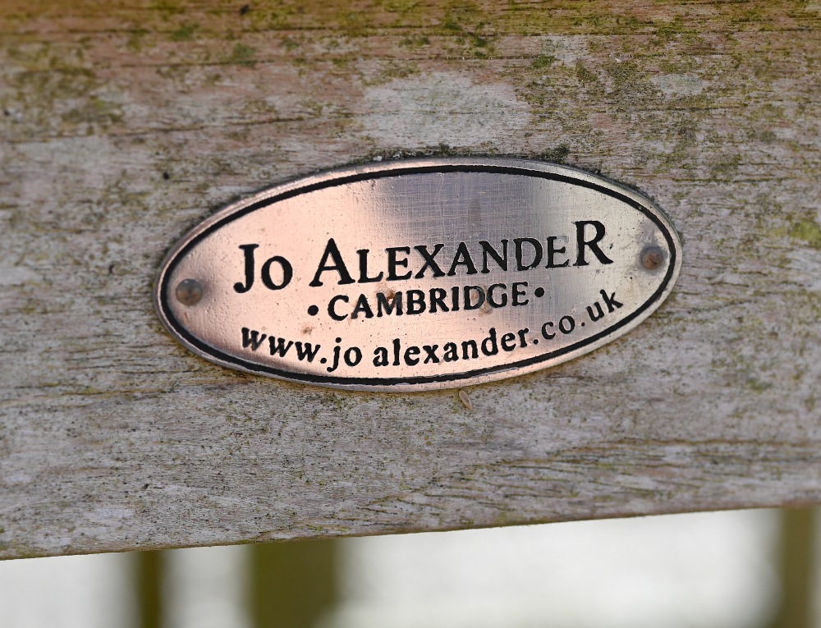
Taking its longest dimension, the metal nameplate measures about sixty-five millimetres.
